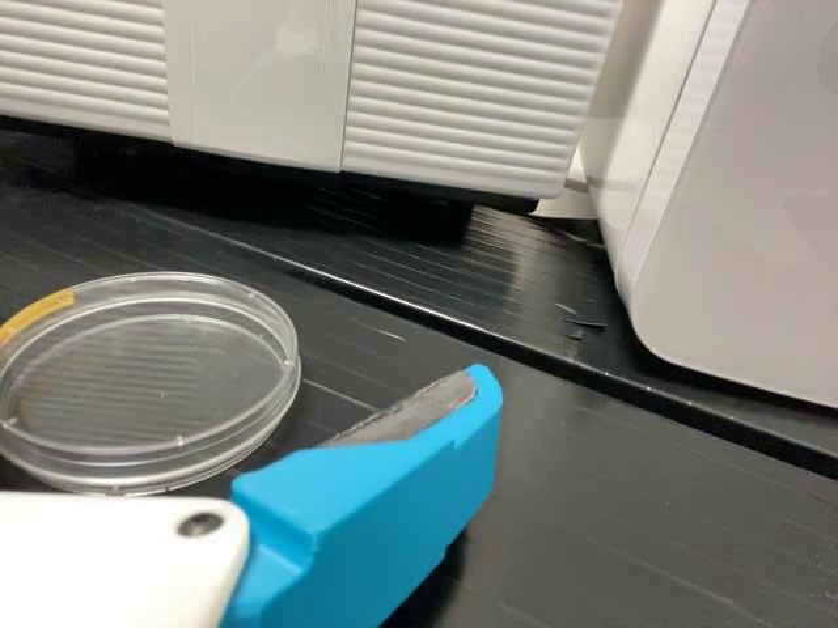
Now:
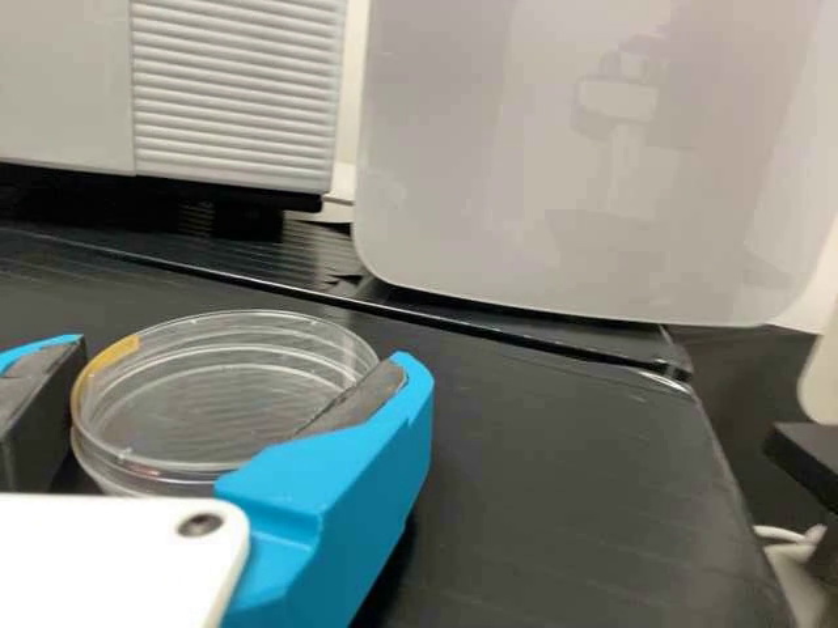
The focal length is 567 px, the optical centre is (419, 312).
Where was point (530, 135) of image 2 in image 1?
out of view
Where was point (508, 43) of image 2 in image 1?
out of view
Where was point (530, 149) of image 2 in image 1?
out of view
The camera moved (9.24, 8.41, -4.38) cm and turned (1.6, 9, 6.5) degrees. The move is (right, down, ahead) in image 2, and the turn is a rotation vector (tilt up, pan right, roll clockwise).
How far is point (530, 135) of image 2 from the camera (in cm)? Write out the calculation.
Match in image 1: out of view, so can't triangulate
Estimated depth ≈ 21.4 cm
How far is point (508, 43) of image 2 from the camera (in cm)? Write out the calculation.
Match in image 1: out of view, so can't triangulate
Estimated depth ≈ 20.1 cm
